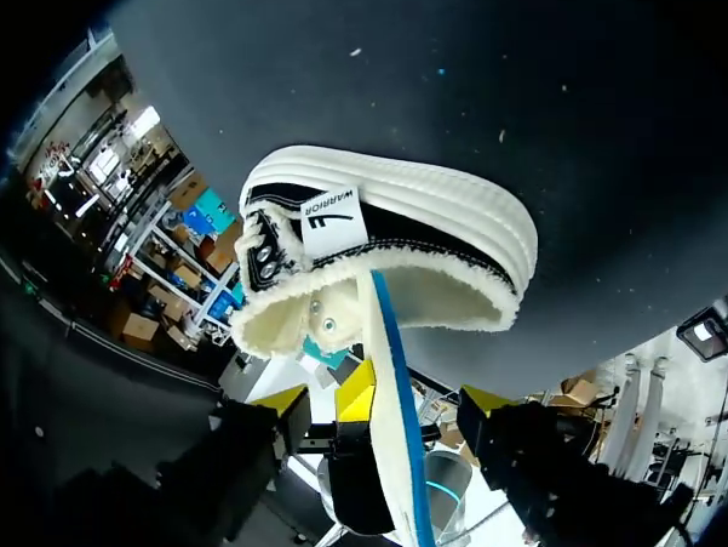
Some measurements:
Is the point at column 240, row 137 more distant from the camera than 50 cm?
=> No
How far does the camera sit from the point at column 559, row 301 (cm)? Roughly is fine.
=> Close to 13 cm.
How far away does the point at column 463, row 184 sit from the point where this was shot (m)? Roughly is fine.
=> I'd estimate 0.11 m.
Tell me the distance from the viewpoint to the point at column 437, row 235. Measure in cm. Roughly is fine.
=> That's 10 cm.
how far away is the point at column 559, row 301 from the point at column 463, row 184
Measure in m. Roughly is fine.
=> About 0.10 m apart.
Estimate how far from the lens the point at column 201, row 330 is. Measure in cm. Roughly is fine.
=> It's roughly 306 cm from the lens.
